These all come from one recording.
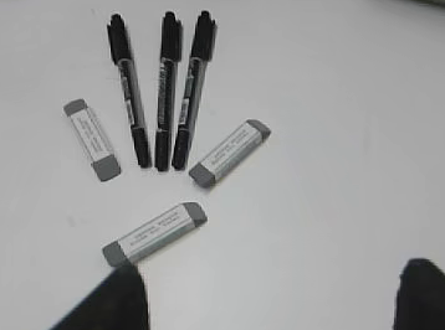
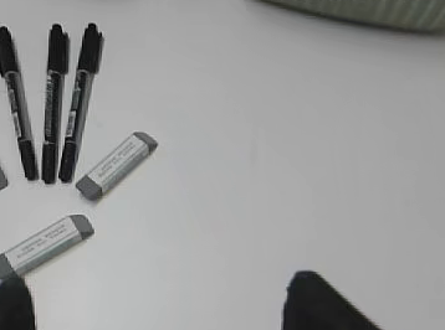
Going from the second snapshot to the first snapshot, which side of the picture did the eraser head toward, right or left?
right
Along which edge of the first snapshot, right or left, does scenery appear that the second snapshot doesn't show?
left
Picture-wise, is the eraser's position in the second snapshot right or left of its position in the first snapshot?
left
